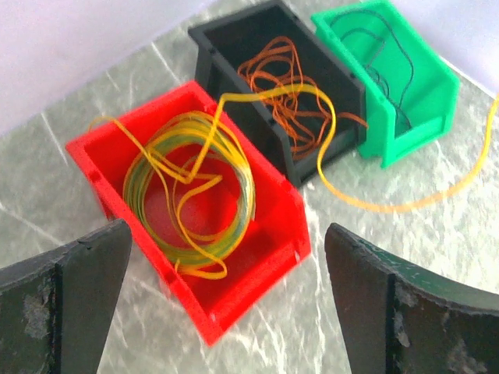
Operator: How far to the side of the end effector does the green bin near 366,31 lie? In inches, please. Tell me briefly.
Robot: About 6 in to the right.
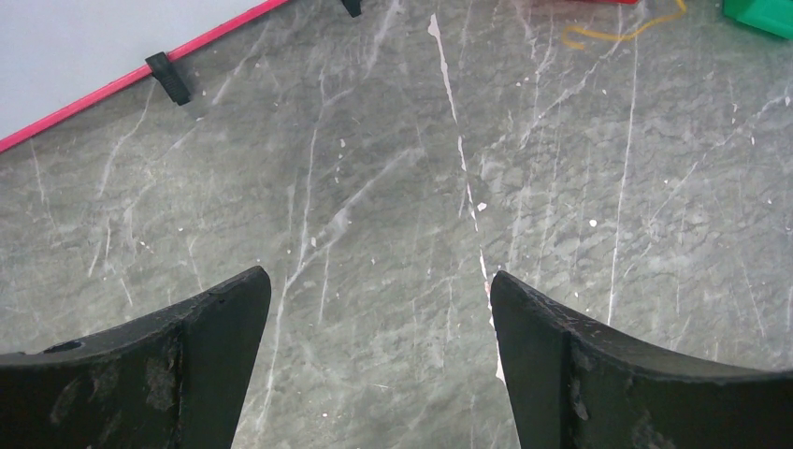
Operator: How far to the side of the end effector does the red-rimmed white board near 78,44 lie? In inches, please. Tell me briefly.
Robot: About 8 in to the left.
